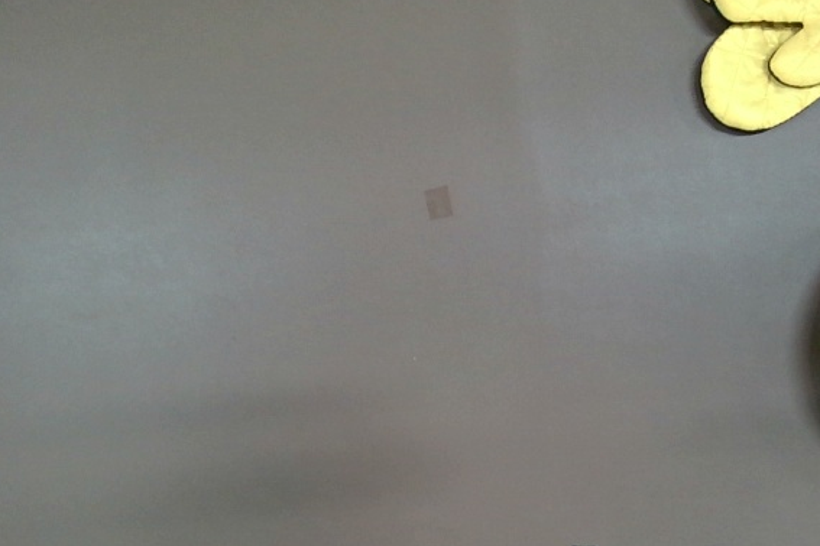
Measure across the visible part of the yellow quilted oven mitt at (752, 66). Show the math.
Actual span ~ 10.0 cm
Edge pixels: (724, 32), (793, 116)
Span in pixels = sqrt((793 - 724)**2 + (116 - 32)**2) = 109 px
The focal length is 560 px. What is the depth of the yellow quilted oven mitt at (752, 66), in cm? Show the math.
Depth = focal length * actual span / span in pixels = 560 * 10.0 / 109 = 51.4 cm
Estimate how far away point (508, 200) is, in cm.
55.0
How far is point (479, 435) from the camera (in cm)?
57.6
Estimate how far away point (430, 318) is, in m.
0.565
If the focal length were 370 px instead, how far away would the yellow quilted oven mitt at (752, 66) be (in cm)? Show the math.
Depth = focal length * actual span / span in pixels = 370 * 10.0 / 109 = 33.9 cm
